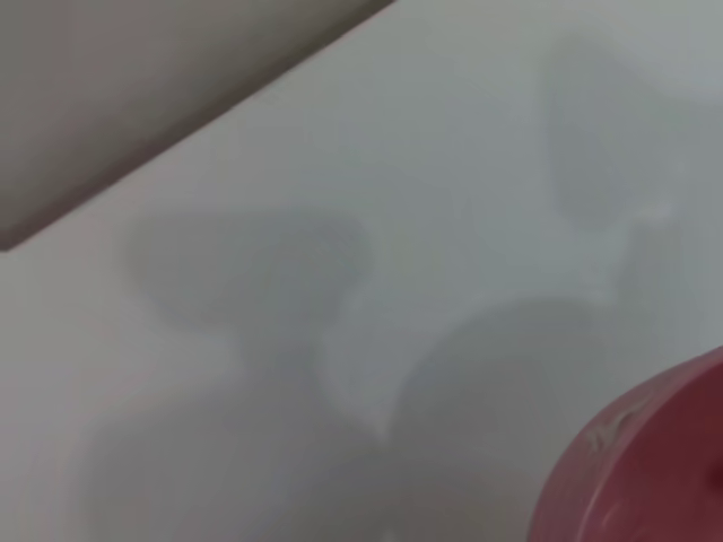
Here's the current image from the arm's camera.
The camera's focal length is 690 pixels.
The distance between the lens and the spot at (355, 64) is 33.5 centimetres.
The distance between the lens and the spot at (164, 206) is 30.6 centimetres.
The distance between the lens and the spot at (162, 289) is 29.2 centimetres.
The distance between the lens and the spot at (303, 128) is 32.1 centimetres.
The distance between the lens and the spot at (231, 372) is 28.0 centimetres.
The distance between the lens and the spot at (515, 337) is 28.9 centimetres.
